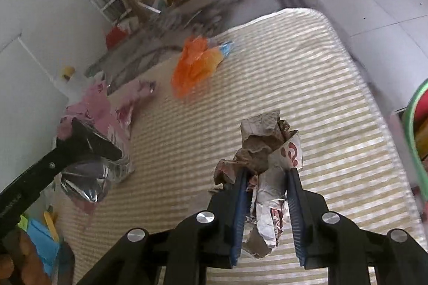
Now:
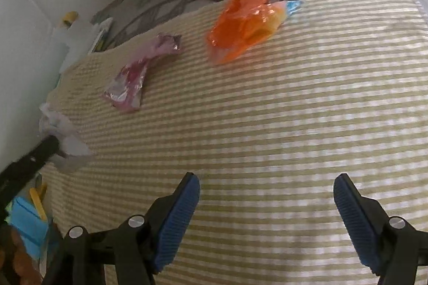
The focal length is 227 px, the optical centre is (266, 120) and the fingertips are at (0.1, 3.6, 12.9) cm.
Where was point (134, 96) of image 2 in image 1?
[125, 130]
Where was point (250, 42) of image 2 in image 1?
[196, 80]
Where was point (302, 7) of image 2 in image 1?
[236, 47]
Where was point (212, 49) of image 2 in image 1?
[174, 89]
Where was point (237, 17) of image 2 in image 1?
[186, 64]
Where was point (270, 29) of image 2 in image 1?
[210, 68]
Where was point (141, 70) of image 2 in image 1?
[129, 109]
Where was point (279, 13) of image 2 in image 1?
[216, 55]
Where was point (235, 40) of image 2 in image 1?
[185, 81]
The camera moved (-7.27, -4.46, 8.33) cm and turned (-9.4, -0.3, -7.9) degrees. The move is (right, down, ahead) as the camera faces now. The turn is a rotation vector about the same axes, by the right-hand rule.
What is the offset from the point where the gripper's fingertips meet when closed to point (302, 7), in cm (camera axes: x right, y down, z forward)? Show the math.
Match in image 1: (236, 47)
Lens distortion: too large to triangulate
Estimated depth: about 26.2 cm
Right of the camera: about 4.7 cm
Down from the camera: about -14.4 cm
Offset = (right, down, depth) - fingertips = (4.7, -14.4, 26.2) - (0.1, 3.6, 12.9) = (4.6, -18.0, 13.3) cm
Is that point where the fingertips would close? no
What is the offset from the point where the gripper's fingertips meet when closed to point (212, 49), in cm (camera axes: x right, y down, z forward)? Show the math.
Match in image 1: (174, 89)
Lens distortion: too large to triangulate
Estimated depth: about 25.7 cm
Right of the camera: about -6.4 cm
Down from the camera: about -8.5 cm
Offset = (right, down, depth) - fingertips = (-6.4, -8.5, 25.7) - (0.1, 3.6, 12.9) = (-6.5, -12.1, 12.8) cm
Is that point where the fingertips would close? no
